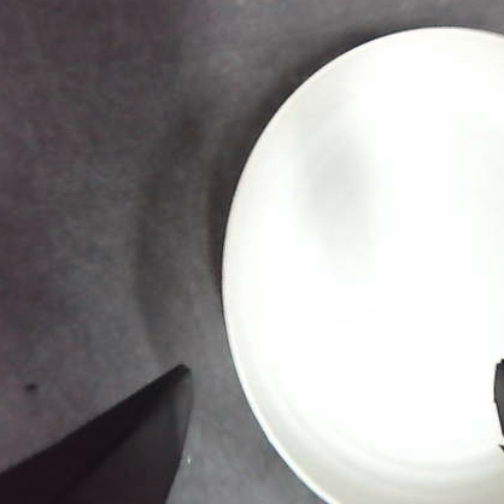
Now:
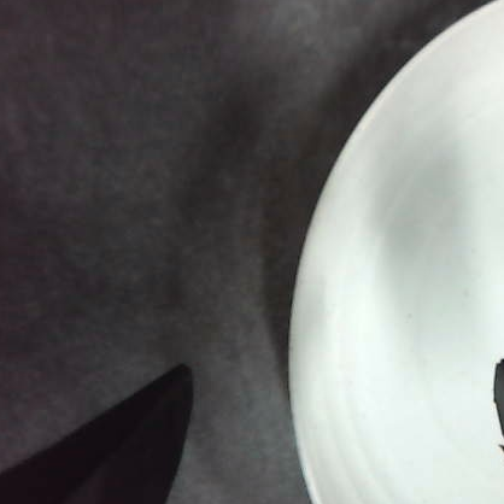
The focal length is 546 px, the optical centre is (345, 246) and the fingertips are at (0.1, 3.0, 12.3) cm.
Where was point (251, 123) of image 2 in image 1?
[196, 135]
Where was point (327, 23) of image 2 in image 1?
[249, 66]
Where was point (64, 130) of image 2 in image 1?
[65, 141]
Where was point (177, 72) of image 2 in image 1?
[143, 101]
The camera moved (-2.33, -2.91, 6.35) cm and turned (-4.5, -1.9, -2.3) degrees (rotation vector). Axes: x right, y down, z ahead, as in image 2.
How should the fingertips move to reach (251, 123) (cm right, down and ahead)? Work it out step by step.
Same point in image 1: (196, 135)
Lens distortion: small
Corrected for the turn = (196, 135) rotated by (4.5, 1.9, 2.3) degrees = (218, 85)
Shift in y = 85 - 123 = -38 px
Pixels from centre = 85 - 246 = -161 px
Depth = (focal length × move down - pixels from centre × move ahead) / shift = (546 × (-2.91) - (-161) × 6.35) / (-38) = (-1588.86 - (-1022.35)) / (-38) = -566.51 / (-38) = 14.9 cm
Right of the camera = (x - centre x) × depth / focal length = (251 - 345) × 14.9 / 546 = -2.6 cm
Down from the camera = (y - centre y) × depth / focal length = (123 - 246) × 14.9 / 546 = -3.4 cm
Offset = (right, down, depth) - fingertips = (-2.6, -3.4, 14.9) - (0.1, 3.0, 12.3) = (-2.7, -6.4, 2.6) cm
Would closing now pinch that exact spot? no
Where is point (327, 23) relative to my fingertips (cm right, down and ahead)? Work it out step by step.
Same point in image 1: (249, 66)
Lens distortion: small
Corrected for the turn = (249, 66) rotated by (4.5, 1.9, 2.3) degrees = (273, 15)
Shift in x = 273 - 327 = -54 px
Pixels from centre = 273 - 345 = -72 px
Depth = (focal length × move right - pixels from centre × move ahead) / shift = (546 × (-2.33) - (-72) × 6.35) / (-54) = (-1272.18 - (-457.2)) / (-54) = -814.98 / (-54) = 15.1 cm
Right of the camera = (x - centre x) × depth / focal length = (327 - 345) × 15.1 / 546 = -0.5 cm
Down from the camera = (y - centre y) × depth / focal length = (23 - 246) × 15.1 / 546 = -6.2 cm
Offset = (right, down, depth) - fingertips = (-0.5, -6.2, 15.1) - (0.1, 3.0, 12.3) = (-0.6, -9.2, 2.8) cm
Would closing now pinch that exact spot? no
